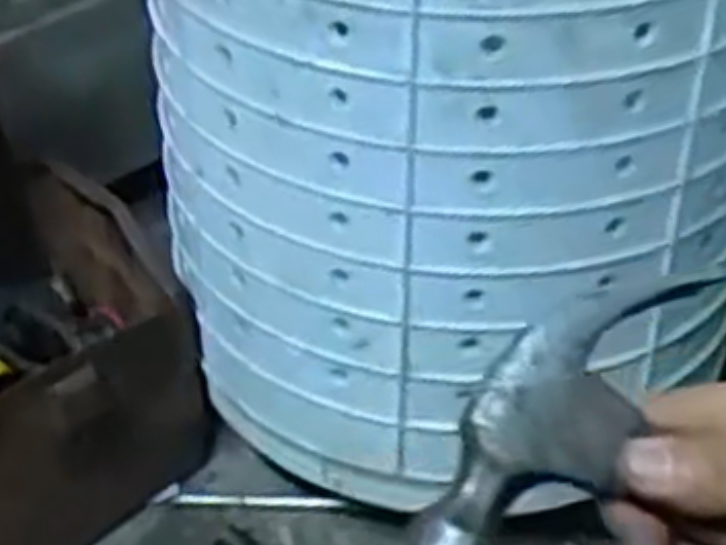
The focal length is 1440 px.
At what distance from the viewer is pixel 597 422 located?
1.272ft

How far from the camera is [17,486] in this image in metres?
0.650

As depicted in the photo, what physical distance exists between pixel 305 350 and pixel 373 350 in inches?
1.34

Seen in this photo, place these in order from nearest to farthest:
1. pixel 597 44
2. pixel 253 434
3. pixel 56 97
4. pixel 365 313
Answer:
pixel 597 44
pixel 365 313
pixel 253 434
pixel 56 97

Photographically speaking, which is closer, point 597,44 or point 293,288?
point 597,44

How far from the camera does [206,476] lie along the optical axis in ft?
2.476

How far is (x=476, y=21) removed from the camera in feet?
1.674

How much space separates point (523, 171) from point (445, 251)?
47 millimetres

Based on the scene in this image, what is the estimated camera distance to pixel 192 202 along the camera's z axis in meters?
0.644

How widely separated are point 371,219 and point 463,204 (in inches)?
1.47

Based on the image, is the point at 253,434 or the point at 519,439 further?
the point at 253,434

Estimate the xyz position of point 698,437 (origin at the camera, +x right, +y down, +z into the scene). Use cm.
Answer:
(8.5, 4.1, 38.5)

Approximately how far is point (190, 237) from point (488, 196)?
166mm

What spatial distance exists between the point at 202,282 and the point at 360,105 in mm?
165

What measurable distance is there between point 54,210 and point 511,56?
31.7cm

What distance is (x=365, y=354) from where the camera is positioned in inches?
24.34

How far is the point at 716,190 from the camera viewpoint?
61.1cm

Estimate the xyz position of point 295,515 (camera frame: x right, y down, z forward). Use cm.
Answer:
(-3.4, 12.0, 72.9)

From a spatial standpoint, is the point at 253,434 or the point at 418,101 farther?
the point at 253,434

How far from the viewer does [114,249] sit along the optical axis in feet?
2.327

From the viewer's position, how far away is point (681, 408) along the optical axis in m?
0.396

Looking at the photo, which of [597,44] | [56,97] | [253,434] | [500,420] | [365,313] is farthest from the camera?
[56,97]

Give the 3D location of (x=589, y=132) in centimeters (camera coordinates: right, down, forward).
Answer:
(8.3, -5.2, 54.4)
